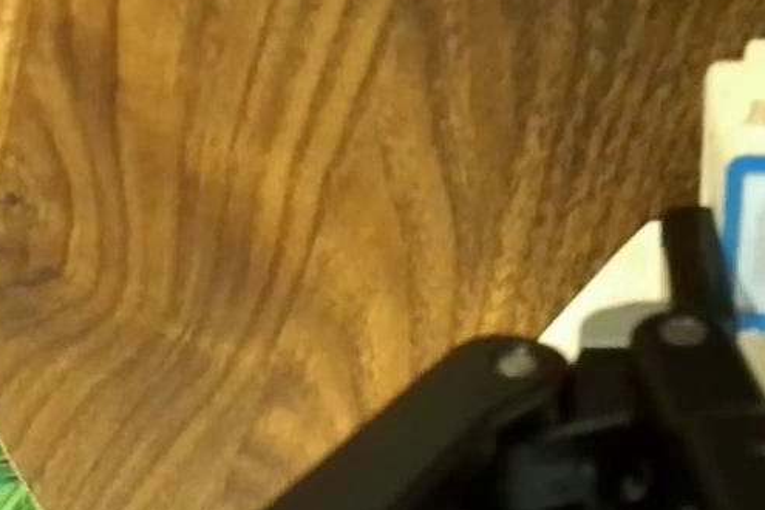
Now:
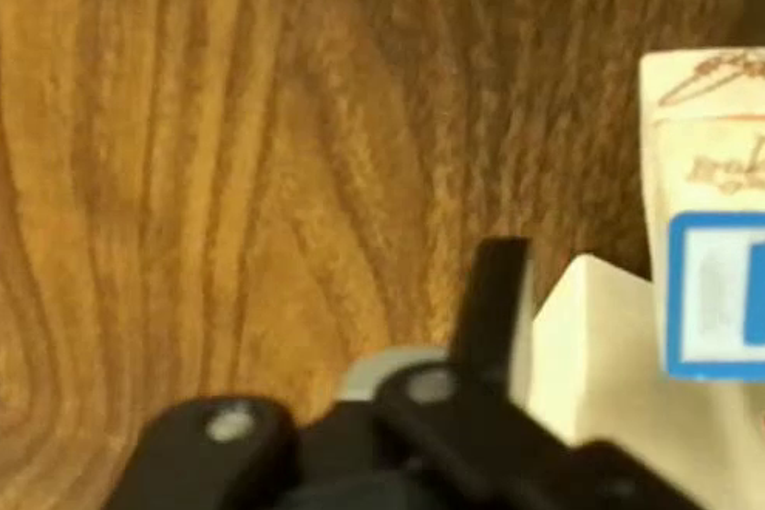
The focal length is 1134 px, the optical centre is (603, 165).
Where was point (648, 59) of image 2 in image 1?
[754, 44]
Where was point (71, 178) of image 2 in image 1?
[175, 74]
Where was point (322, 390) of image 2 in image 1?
[380, 309]
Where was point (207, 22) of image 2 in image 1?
out of view
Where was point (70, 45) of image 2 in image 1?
out of view
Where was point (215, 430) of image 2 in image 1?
on the gripper
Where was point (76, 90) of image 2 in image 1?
out of view
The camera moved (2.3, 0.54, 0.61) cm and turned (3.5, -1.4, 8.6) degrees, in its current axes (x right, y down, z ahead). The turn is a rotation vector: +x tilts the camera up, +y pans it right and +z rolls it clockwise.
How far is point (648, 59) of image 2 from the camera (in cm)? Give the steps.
In image 1: (754, 44)
Lens distortion: small
With the camera's turn undone = (754, 44) rotated by (-3.5, 1.4, -8.6) degrees = (767, 90)
Parallax in x = 767 - 648 = 119 px
Pixels from centre = 767 - 603 = 164 px
Depth = (focal length · move right - pixels from centre · move ahead) / parallax = (1134 · 2.3 - 164 · 0.61) / 119 = (2608.2 - 100.04) / 119 = 2508.16 / 119 = 21.1 cm
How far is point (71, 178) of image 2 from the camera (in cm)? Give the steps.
In image 1: (175, 74)
Lens distortion: small
With the camera's turn undone = (175, 74) rotated by (-3.5, 1.4, -8.6) degrees = (203, 206)
Parallax in x = 203 - 71 = 132 px
Pixels from centre = 203 - 603 = -400 px
Depth = (focal length · move right - pixels from centre · move ahead) / parallax = (1134 · 2.3 - (-400) · 0.61) / 132 = (2608.2 - (-244)) / 132 = 2852.2 / 132 = 21.6 cm
